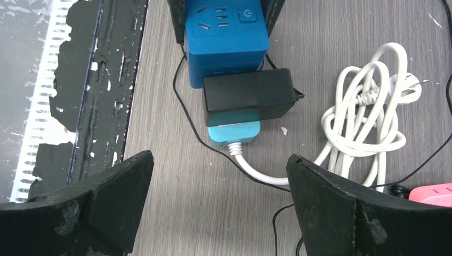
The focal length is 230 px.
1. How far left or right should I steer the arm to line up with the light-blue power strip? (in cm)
1.4 to the right
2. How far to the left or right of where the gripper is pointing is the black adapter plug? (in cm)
2.2 to the right
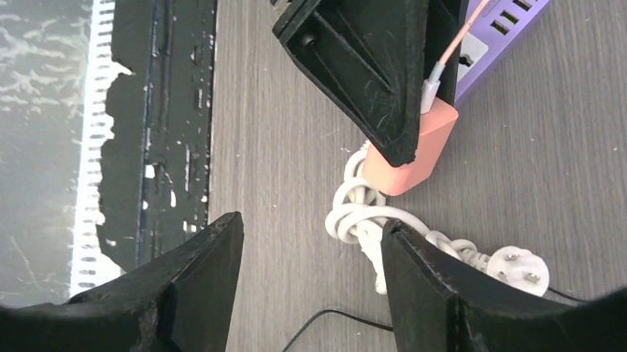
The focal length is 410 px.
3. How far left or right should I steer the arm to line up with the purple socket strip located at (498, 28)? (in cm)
12.9 to the right
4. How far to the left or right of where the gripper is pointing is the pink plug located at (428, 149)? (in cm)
5.9 to the right
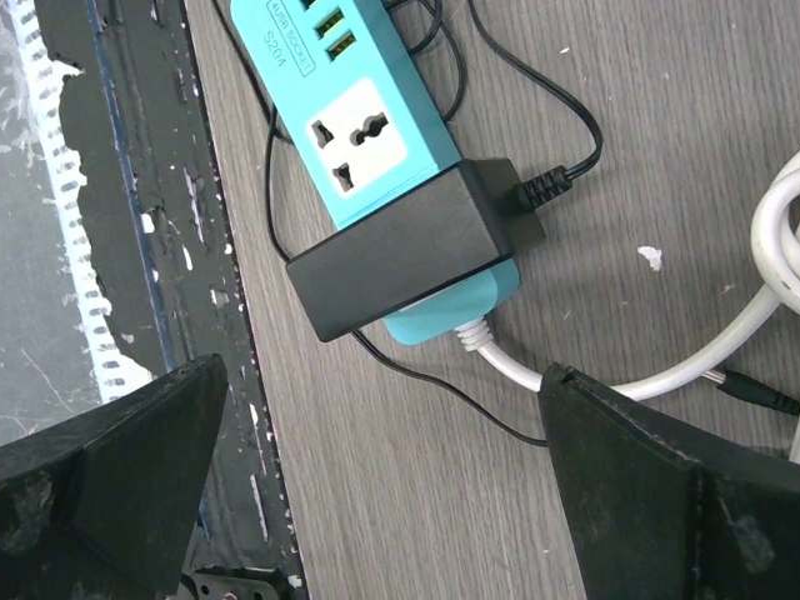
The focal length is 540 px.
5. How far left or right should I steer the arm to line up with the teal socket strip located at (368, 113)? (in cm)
0.5 to the left
